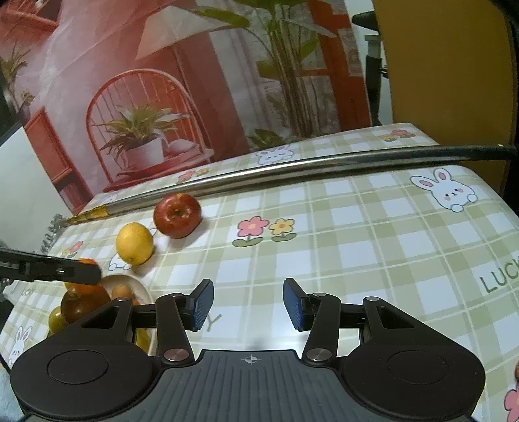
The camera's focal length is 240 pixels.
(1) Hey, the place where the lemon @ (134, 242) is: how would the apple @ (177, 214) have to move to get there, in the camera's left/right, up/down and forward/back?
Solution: left: 55 millimeters / down: 37 millimeters / back: 23 millimeters
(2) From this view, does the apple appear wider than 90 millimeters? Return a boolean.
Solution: false
